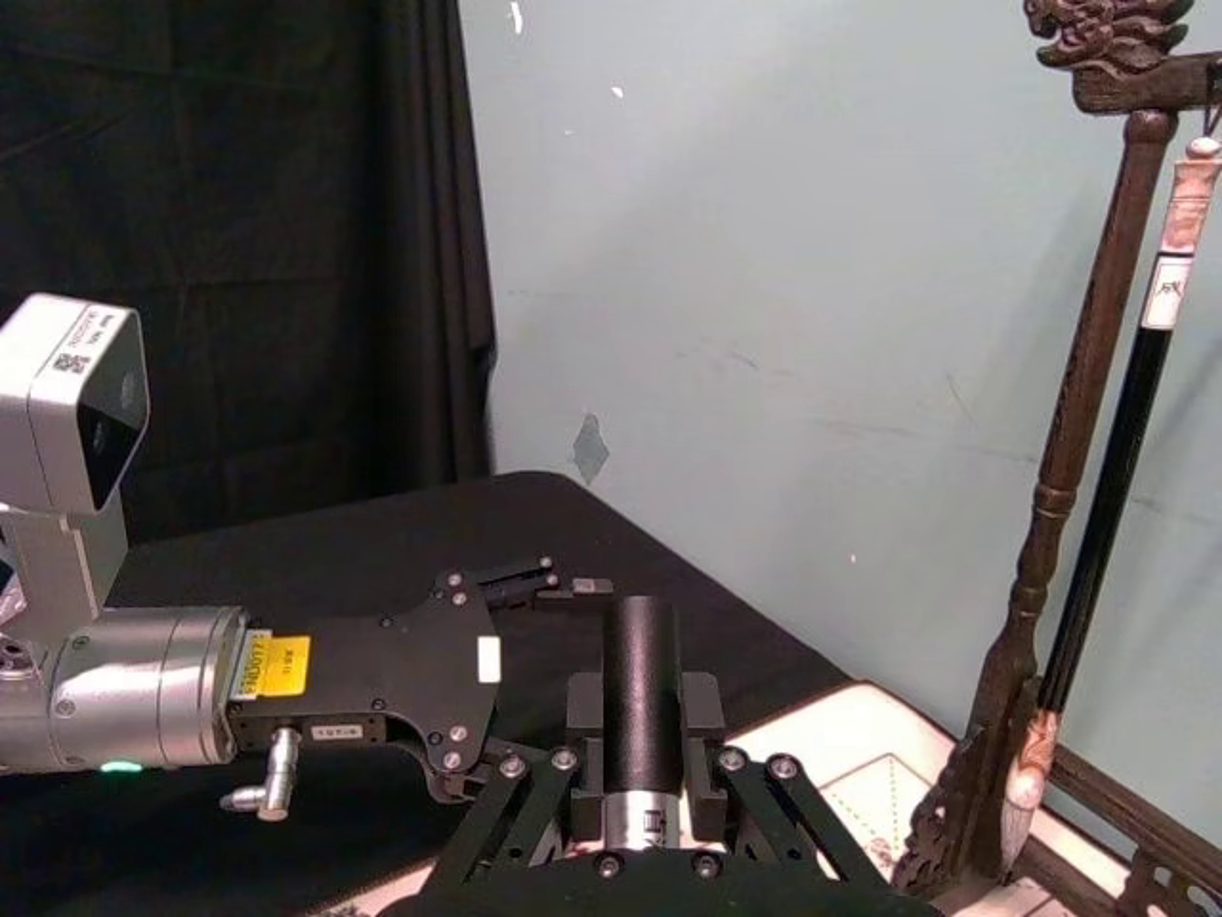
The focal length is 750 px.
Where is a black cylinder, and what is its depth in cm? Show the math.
Pixel: (642, 673)
Opposite edges: (643, 597), (643, 789)
Size in pixels = 789 - 597 = 192 px
True size ≈ 4.1 cm
Depth = focal length × true size / size in pixels = 750 × 4.1 / 192 = 16.0 cm
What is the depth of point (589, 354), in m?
0.71
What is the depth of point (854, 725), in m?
0.44
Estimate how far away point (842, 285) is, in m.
0.45
